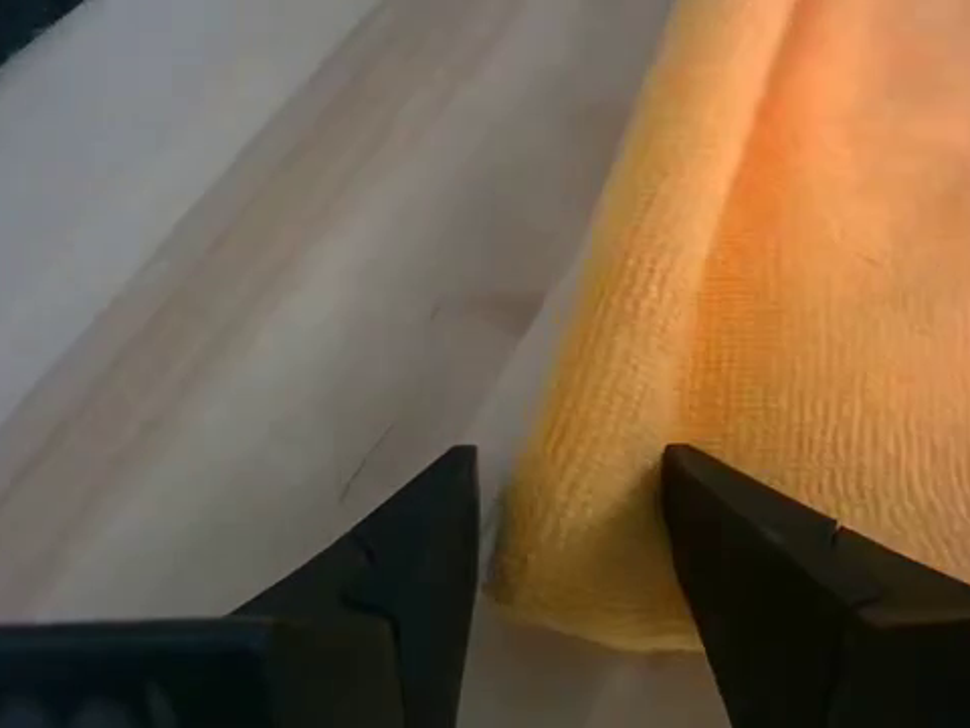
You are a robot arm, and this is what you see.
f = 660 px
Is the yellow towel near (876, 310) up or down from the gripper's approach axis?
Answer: up
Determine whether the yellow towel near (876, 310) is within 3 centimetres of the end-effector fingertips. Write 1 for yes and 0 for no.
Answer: 0
